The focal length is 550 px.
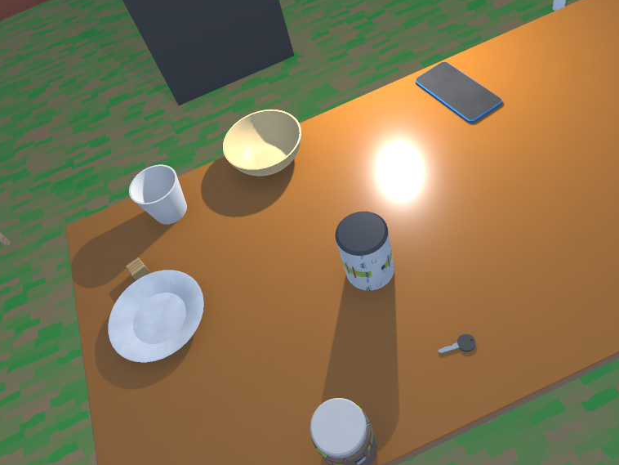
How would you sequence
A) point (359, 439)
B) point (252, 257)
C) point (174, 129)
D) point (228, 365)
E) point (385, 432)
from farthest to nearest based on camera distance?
point (174, 129)
point (252, 257)
point (228, 365)
point (385, 432)
point (359, 439)

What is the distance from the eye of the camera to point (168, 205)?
94.8cm

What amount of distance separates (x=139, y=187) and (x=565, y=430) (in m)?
1.252

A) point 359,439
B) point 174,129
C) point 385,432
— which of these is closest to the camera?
point 359,439

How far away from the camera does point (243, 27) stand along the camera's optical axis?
2.392 metres

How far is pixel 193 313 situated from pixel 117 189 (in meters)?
1.634

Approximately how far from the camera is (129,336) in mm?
870

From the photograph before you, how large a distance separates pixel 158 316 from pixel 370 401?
365 millimetres

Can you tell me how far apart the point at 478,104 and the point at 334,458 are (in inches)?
26.24

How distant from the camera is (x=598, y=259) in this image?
790 millimetres

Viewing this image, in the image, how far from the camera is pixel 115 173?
2396 mm

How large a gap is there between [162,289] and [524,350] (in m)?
0.560

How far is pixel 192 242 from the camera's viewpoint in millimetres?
961

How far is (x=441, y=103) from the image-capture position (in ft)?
3.362

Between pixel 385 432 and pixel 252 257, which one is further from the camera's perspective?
pixel 252 257

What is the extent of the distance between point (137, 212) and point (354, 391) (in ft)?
1.750

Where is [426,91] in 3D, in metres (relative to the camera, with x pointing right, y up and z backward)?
(0.221, 0.267, -1.044)

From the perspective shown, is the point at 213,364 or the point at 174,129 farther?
the point at 174,129

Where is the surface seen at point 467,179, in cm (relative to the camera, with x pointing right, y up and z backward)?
(26.1, 8.8, -91.6)

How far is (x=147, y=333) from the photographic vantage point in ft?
2.860

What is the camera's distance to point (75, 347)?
1.934 m

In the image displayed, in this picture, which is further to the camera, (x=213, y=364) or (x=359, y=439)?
(x=213, y=364)

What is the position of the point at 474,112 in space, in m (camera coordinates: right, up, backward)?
(0.294, 0.214, -0.984)
